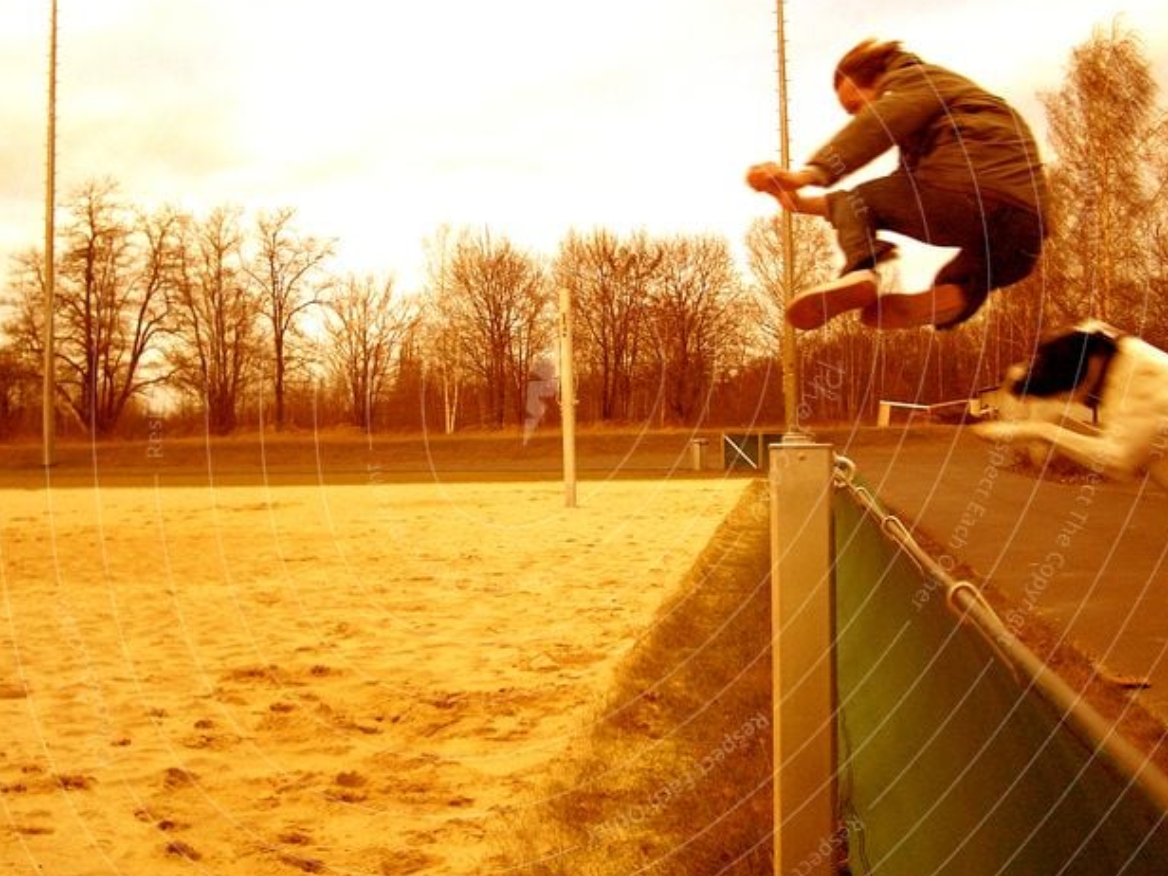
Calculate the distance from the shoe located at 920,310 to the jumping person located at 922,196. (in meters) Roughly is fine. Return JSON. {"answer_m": 0.3}
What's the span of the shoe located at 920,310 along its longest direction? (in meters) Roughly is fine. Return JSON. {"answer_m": 0.3}
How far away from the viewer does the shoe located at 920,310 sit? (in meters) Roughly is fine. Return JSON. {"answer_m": 3.7}
